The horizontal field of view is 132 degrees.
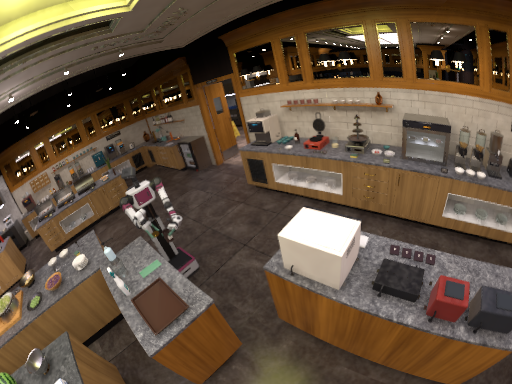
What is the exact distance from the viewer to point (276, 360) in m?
1.56

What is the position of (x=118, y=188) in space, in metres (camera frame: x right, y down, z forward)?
(-3.385, -0.086, 4.777)

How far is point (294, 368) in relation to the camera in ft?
4.78

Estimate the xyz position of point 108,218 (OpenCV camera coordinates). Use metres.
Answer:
(-3.651, 0.656, 4.664)

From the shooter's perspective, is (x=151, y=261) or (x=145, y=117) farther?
(x=145, y=117)

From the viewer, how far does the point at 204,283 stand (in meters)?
2.53

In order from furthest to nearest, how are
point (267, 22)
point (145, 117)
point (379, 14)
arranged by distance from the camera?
point (145, 117), point (267, 22), point (379, 14)

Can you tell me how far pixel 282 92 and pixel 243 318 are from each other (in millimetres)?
3444

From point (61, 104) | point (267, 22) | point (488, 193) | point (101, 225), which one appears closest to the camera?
point (488, 193)

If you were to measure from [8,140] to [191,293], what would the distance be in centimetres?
817.5

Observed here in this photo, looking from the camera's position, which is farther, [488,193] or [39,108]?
[39,108]

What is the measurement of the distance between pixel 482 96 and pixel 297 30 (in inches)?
110.23

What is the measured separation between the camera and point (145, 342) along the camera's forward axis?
1033 millimetres

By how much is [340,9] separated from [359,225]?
2.89 metres

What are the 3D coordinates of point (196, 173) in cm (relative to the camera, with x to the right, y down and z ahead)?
(-159.1, -49.5, 580.8)

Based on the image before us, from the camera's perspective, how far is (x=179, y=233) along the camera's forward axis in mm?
3565

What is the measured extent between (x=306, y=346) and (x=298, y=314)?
457mm

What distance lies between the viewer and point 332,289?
1169mm

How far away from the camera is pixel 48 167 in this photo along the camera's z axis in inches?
201.12

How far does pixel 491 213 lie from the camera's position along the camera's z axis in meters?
1.75

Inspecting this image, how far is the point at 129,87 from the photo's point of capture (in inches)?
267.84

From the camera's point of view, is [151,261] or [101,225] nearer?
[151,261]

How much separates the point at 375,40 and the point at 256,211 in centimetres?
317.1
